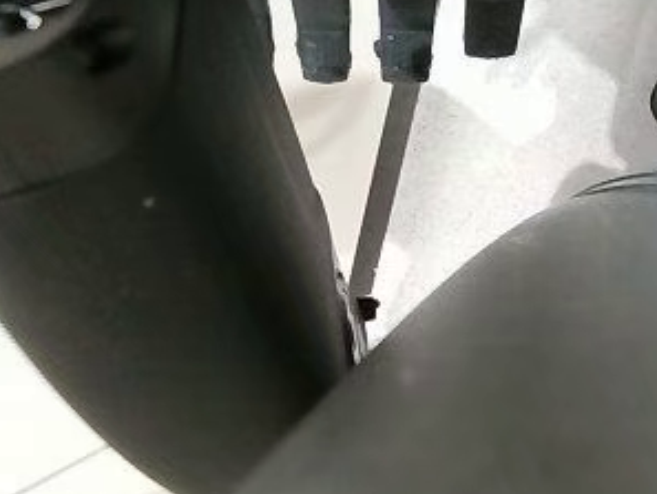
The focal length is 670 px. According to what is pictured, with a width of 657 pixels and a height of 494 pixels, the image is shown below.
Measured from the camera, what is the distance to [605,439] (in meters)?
0.07

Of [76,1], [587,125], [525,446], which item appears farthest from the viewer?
[587,125]

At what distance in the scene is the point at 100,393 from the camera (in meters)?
0.07

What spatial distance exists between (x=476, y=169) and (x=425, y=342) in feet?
2.20

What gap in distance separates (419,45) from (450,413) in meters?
0.12

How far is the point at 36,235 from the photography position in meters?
0.06

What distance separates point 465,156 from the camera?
73.6 cm

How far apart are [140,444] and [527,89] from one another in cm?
64.8

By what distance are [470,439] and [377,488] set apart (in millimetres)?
12

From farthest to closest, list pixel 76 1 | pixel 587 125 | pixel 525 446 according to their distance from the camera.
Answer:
pixel 587 125
pixel 525 446
pixel 76 1

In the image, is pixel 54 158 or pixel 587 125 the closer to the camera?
pixel 54 158

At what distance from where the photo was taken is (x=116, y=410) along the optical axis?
72mm

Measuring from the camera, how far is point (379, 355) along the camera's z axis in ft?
0.29

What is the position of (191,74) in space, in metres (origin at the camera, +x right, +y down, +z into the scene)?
(-0.011, -0.014, 0.052)

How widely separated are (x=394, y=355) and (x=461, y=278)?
2.5cm

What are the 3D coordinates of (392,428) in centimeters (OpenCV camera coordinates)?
(0.7, 2.0, 7.7)

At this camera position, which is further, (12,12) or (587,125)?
(587,125)

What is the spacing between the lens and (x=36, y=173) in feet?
0.17

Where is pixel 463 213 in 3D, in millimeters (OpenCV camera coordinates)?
(155, -39, 767)

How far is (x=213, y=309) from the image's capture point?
6.5cm

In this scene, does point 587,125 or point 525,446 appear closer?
point 525,446

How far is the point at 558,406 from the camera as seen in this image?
3.03 inches
